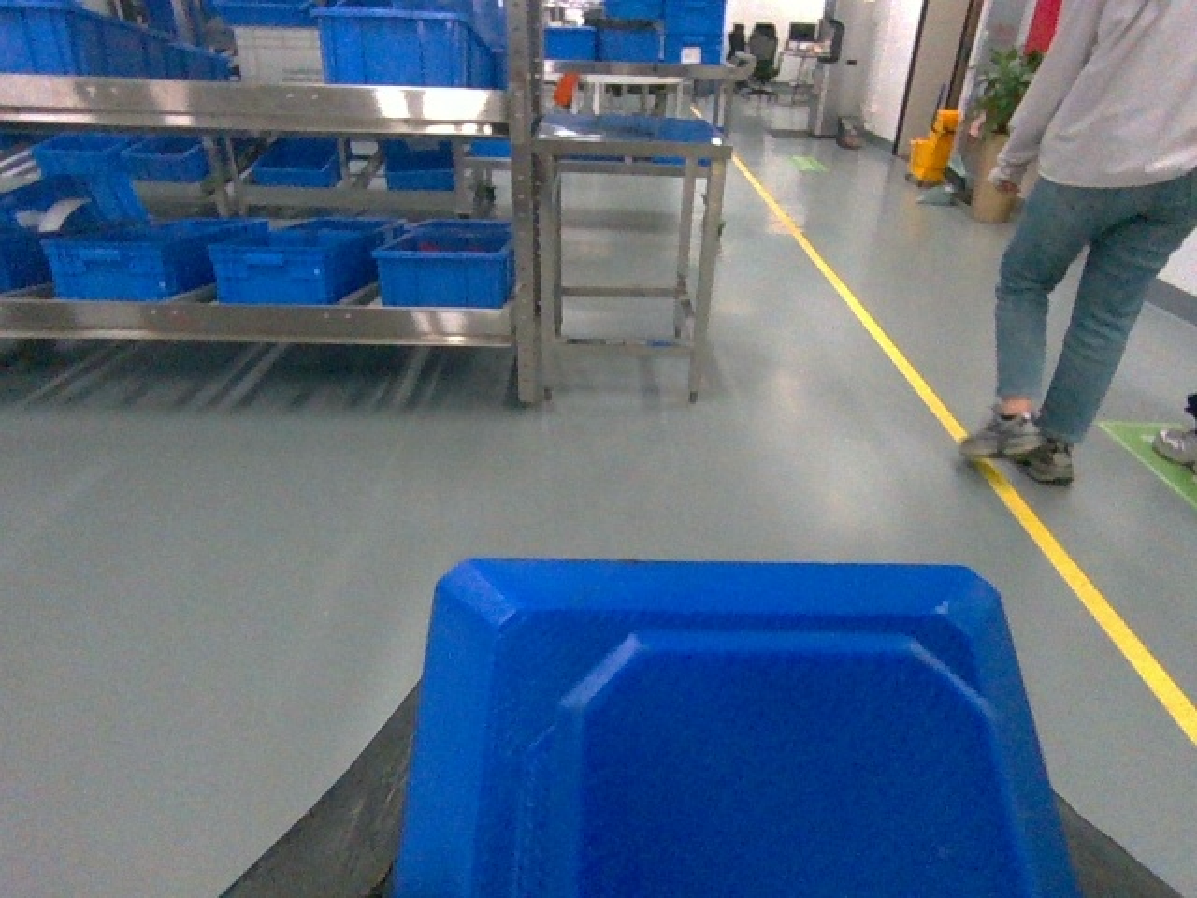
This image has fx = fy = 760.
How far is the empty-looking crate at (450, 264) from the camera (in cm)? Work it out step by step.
True size ≈ 35.9 cm
Endpoints: (378, 264), (513, 264)
Size in the image = 513 − 378 = 135 px
Depth = focal length × true size ÷ size in the image = 760 × 35.9 ÷ 135 = 202.1 cm
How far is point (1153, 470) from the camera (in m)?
2.150
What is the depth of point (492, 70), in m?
2.064
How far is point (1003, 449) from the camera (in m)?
2.091
